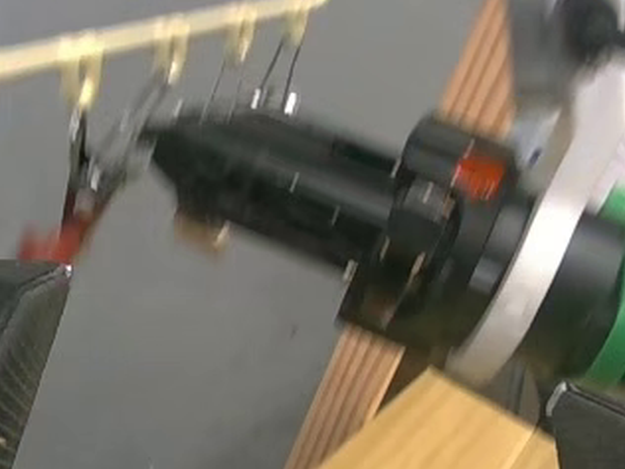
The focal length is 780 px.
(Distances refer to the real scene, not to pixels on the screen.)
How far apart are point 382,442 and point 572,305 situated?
1.247 feet

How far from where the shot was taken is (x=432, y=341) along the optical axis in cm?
20.0

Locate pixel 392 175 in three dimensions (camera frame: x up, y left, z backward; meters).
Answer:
(0.014, -0.019, -0.193)

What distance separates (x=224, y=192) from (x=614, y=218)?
0.099 metres

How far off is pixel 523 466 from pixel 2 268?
1.689ft

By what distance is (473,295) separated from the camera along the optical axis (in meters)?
0.191

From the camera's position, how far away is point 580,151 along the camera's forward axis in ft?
0.627

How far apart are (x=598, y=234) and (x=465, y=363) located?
0.149ft

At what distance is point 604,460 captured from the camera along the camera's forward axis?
0.092 m

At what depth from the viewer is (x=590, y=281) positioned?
0.196m

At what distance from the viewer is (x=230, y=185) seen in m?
0.186

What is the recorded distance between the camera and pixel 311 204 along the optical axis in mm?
185

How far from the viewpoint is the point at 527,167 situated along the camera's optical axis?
0.646 feet

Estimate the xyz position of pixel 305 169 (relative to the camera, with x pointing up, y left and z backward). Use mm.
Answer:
(15, 2, -185)

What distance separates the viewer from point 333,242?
0.620 feet

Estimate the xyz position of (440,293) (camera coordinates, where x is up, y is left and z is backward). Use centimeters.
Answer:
(-1.5, -3.0, -19.1)
